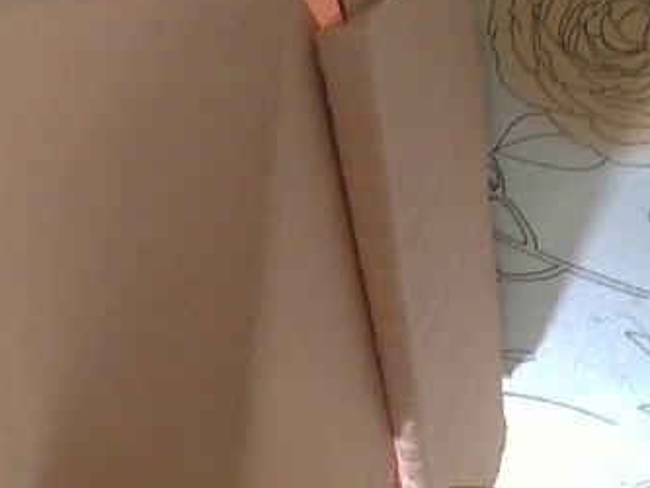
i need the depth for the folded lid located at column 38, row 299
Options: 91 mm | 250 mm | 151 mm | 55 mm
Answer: 91 mm
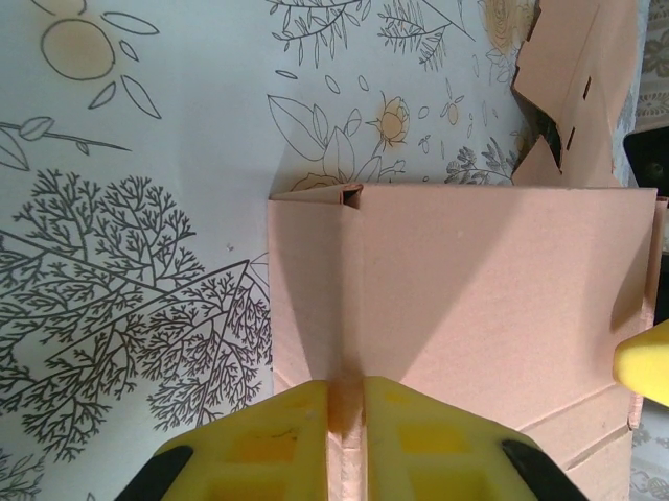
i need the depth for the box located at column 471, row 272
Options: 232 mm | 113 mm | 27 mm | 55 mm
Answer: 113 mm
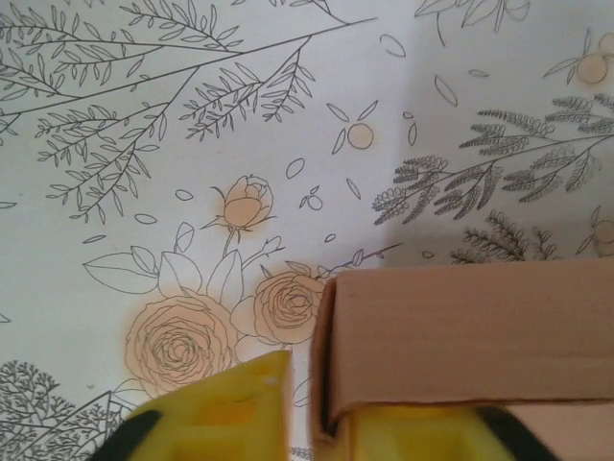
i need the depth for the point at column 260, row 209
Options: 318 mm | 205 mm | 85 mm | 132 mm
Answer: 132 mm
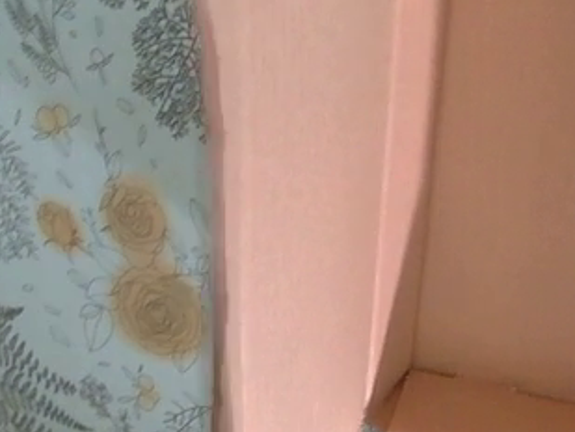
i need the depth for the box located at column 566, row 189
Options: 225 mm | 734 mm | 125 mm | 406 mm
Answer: 225 mm
